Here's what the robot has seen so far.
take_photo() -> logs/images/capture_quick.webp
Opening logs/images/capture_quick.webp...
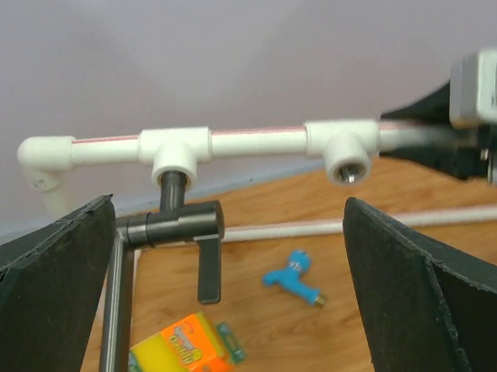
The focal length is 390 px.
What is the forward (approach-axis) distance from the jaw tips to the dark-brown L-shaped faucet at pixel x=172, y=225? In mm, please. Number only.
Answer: 54
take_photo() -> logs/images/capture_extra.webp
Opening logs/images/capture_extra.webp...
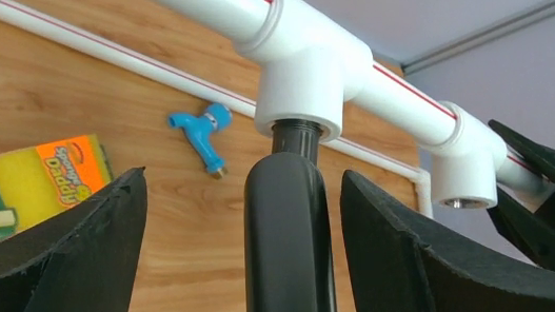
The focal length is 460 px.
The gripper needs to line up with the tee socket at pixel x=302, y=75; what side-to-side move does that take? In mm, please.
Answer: right: 24
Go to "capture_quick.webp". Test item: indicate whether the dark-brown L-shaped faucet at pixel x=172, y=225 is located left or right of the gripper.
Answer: left
